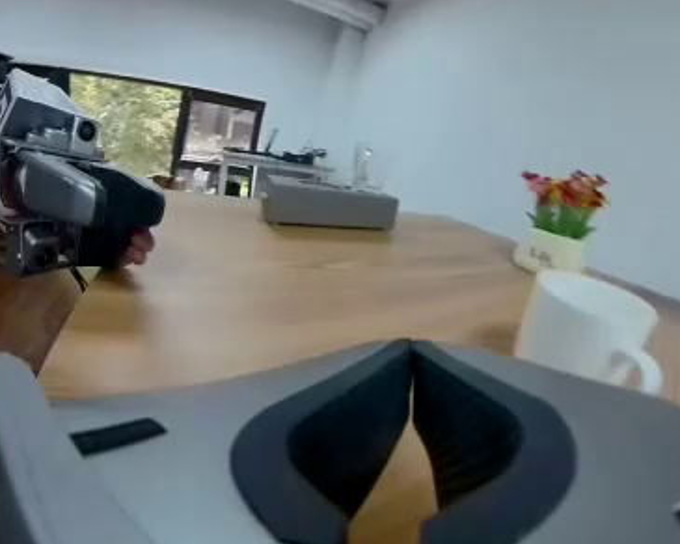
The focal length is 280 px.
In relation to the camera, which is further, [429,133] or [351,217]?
[429,133]

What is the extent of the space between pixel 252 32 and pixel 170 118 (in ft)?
4.407

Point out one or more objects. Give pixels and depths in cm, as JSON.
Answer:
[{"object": "mug", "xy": [589, 332], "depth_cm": 10.6}]

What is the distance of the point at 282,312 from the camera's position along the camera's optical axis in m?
0.241

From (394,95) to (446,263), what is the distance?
210.8 cm

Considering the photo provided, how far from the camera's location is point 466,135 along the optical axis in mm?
1341

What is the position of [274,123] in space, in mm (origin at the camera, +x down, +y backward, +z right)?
(-1704, -3061, -839)

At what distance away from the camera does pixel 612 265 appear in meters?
0.741

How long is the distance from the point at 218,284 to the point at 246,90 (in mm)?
3386

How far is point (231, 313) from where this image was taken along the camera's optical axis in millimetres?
225

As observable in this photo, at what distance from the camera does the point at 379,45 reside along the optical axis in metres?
2.192

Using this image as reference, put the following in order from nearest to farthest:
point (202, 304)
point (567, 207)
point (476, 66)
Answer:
point (202, 304) < point (567, 207) < point (476, 66)

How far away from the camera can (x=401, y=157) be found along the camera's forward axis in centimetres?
190.0

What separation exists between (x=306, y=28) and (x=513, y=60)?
8.981ft

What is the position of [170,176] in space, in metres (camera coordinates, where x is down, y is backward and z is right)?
(-1.004, -3.023, -2.013)

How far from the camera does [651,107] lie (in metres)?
0.483

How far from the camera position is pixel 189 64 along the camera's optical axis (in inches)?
97.32

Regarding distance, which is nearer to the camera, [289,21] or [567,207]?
[567,207]
